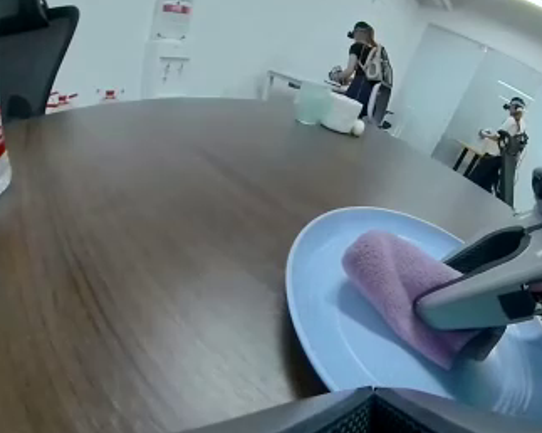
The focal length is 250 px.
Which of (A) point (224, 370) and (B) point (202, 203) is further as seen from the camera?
(B) point (202, 203)

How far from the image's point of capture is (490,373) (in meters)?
0.12

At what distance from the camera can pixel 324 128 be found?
69.9 centimetres

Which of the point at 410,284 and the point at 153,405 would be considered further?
the point at 410,284

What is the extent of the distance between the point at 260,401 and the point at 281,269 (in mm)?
107

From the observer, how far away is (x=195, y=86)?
2.47 metres

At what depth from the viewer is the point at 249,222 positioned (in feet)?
0.85

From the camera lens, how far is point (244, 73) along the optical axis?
271.8 cm

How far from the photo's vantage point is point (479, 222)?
1.325 feet

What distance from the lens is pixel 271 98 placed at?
3013mm

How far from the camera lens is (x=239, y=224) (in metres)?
0.25

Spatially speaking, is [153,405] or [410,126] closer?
[153,405]

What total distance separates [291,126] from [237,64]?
8.004 feet

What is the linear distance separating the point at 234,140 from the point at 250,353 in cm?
37.5

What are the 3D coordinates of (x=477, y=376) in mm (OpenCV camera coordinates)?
(143, 116, 117)

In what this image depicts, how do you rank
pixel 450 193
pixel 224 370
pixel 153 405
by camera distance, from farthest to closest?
pixel 450 193 → pixel 224 370 → pixel 153 405

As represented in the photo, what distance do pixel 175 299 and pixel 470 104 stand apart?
513.7cm

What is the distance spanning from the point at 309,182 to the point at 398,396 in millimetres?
319

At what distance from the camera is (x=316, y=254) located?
0.655 ft

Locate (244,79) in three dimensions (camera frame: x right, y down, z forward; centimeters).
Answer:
(-34.6, -143.8, 275.0)

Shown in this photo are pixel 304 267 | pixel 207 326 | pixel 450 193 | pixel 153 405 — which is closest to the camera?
pixel 153 405

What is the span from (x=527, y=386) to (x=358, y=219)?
22.0 cm

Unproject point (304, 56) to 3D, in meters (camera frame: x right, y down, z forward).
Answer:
(0.285, -1.988, 3.037)
